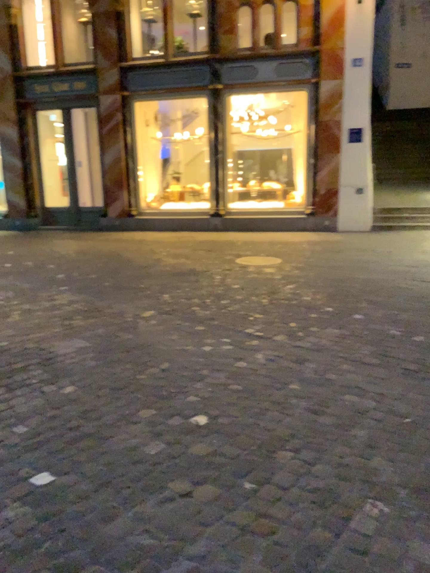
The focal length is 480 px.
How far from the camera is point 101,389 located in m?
2.94

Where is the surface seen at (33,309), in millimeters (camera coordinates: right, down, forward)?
(-1761, 280, 4680)

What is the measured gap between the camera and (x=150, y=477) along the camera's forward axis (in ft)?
6.80

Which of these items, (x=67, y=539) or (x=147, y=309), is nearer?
(x=67, y=539)

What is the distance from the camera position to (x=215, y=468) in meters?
2.13

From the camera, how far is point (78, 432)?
96.3 inches

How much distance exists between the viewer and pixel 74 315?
14.7 feet

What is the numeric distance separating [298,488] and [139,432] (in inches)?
34.0

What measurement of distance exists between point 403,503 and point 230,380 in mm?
1365

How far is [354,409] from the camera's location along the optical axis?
8.73 ft

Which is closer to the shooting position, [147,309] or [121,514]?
[121,514]

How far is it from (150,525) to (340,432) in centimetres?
110

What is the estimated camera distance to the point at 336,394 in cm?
286

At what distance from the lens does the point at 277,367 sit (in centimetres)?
328

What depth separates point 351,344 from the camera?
369 cm

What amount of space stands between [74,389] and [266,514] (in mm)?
1552

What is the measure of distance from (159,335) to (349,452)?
2040 mm

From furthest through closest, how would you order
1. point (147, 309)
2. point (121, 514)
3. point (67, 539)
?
1. point (147, 309)
2. point (121, 514)
3. point (67, 539)

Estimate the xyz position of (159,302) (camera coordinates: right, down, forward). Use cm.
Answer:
(-56, 23, 491)

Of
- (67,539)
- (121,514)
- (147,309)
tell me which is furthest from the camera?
(147,309)

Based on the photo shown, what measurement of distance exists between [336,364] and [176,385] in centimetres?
111

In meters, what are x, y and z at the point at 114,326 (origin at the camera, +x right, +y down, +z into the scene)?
(-0.87, 0.40, 4.16)
